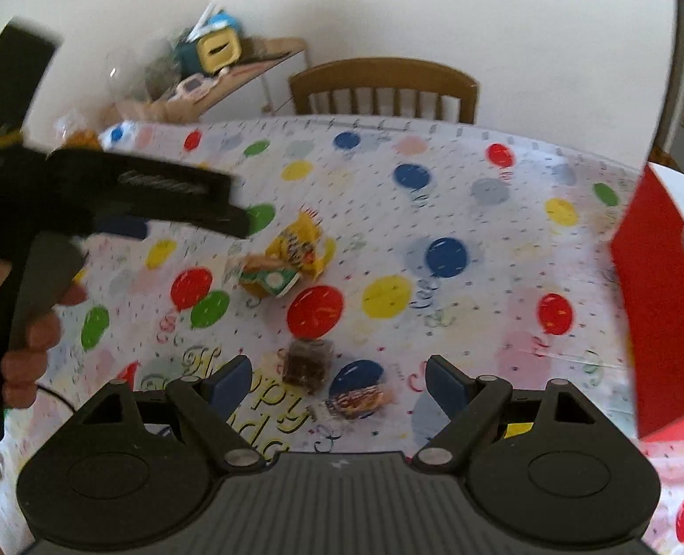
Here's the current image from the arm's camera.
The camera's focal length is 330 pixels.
Are the camera and the blue-wrapped candy at (356, 396) separated by more than 30 centimeters? Answer yes or no.
No
The yellow packet at (299, 248) is how far from the camera? In cm, please. Roughly is fine.
About 27 centimeters
Depth of the small brown snack cube at (308, 363) from the viewer? In cm, please. Roughly is fine.
About 21 centimeters
does the camera sit more than 130 centimeters from pixel (219, 77)
Answer yes or no.
No
Please verify whether the lens is less than 4 centimeters from pixel (119, 164). Answer yes or no.
No
